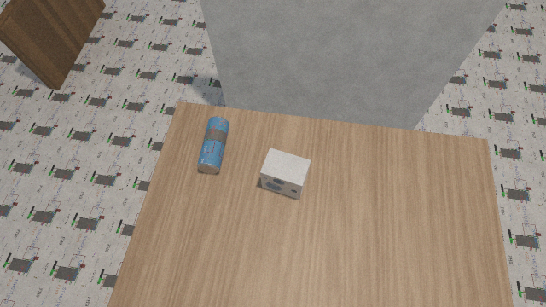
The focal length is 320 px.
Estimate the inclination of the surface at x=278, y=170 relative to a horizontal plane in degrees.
0 degrees
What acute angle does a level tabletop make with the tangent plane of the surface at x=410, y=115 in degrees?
90 degrees
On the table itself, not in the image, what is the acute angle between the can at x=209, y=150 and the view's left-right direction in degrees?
83 degrees
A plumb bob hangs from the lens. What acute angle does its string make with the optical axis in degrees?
26 degrees
